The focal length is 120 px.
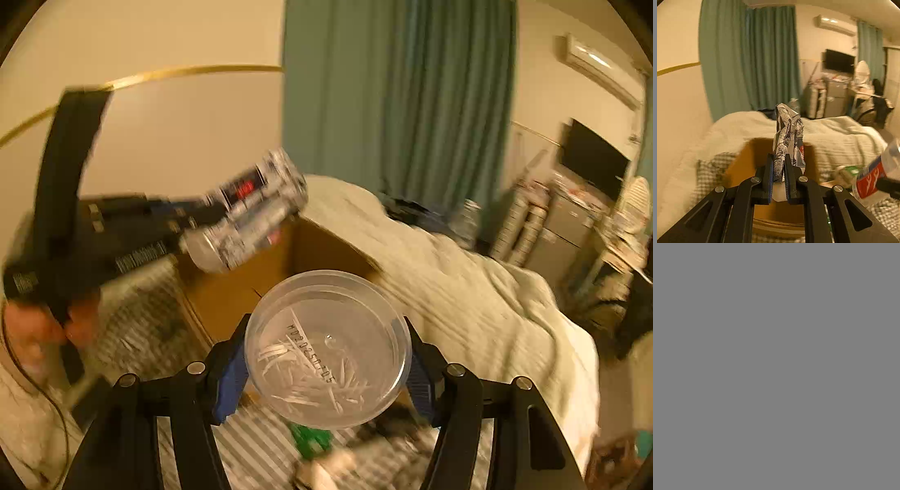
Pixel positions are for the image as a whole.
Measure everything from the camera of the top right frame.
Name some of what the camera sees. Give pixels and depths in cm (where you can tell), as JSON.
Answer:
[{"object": "crumpled black-and-white printed packet", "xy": [788, 138], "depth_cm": 14.2}, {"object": "open cardboard box", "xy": [752, 161], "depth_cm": 37.5}, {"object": "checked sheet", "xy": [707, 175], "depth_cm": 34.7}, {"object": "bottle", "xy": [883, 172]}, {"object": "cream blanket", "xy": [838, 131], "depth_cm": 71.0}]

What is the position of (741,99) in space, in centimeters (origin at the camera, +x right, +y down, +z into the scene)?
(-51.7, -30.9, 154.1)

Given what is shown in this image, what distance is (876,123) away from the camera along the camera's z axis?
1314mm

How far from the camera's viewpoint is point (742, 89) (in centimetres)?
153.5

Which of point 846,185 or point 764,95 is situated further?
point 764,95

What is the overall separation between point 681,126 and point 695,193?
37.5cm

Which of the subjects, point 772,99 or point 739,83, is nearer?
point 739,83

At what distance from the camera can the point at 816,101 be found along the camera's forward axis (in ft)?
6.198

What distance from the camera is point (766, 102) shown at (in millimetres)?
2395

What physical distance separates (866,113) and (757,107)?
206.4 centimetres

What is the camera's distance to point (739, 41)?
132.4cm

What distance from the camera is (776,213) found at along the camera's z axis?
26.1 cm

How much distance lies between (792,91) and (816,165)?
205.2 centimetres

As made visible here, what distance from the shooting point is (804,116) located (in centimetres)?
218.7

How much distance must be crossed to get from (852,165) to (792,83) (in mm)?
1956

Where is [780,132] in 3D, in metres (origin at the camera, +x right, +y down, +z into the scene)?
(0.003, 0.013, 0.143)

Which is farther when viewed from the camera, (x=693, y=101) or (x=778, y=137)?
(x=693, y=101)

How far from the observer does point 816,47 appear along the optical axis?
1.792 metres
